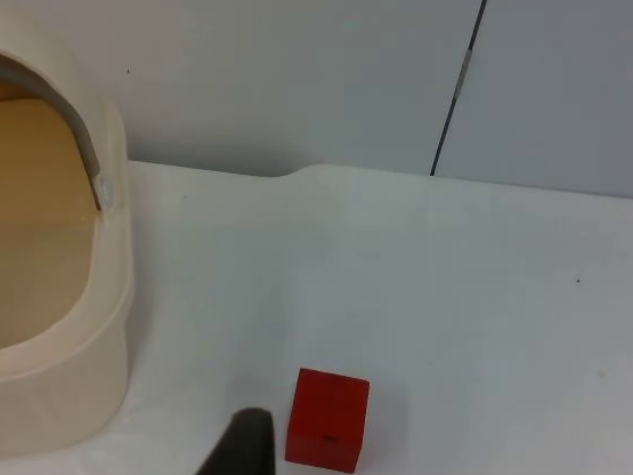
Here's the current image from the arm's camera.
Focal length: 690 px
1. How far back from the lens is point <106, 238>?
About 0.430m
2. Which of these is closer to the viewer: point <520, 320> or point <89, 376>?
Point <89, 376>
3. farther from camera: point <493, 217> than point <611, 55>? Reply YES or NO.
YES
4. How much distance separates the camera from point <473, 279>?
About 0.615m
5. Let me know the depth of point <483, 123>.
About 0.640m
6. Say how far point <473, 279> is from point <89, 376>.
About 0.343m
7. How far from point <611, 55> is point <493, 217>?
About 0.172m
